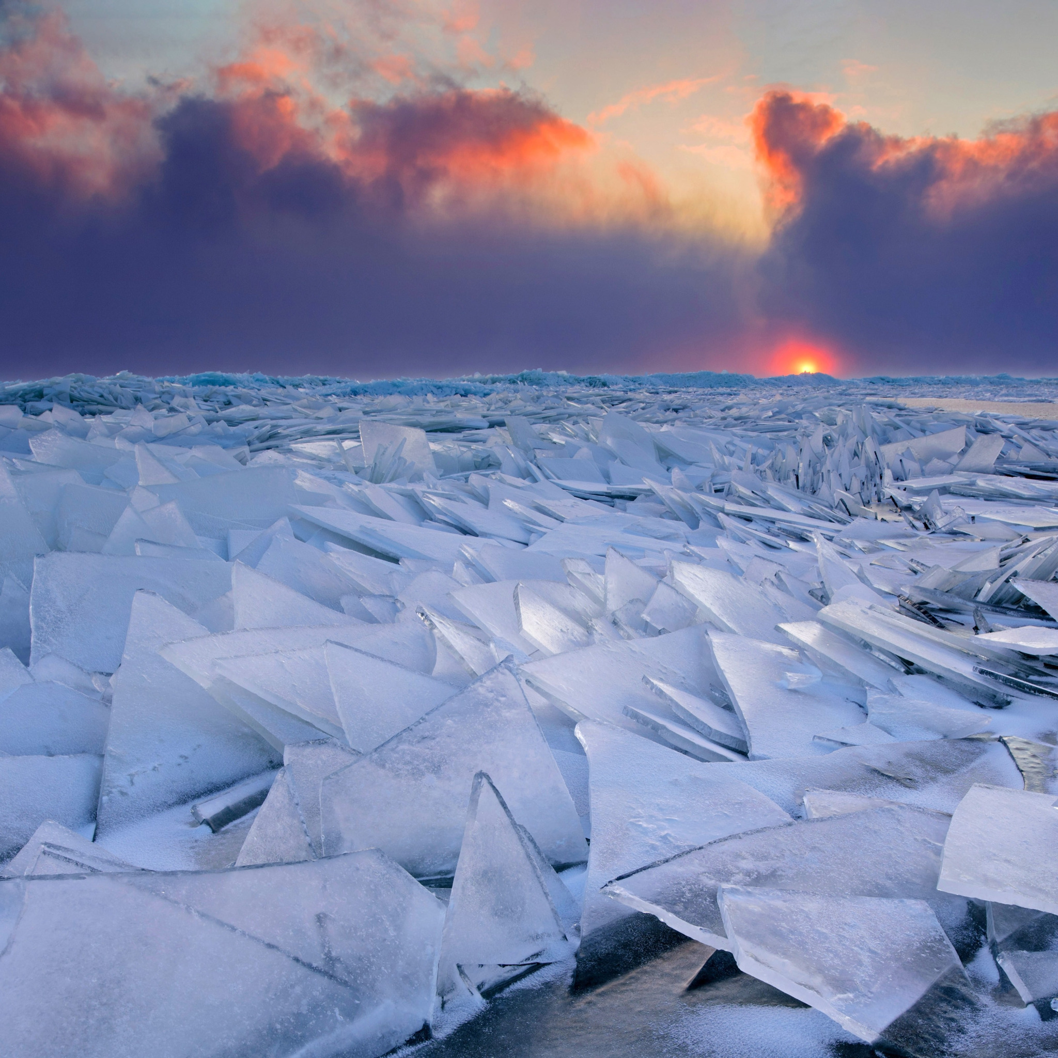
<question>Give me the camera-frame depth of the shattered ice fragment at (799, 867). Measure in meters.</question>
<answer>1.60 meters.</answer>
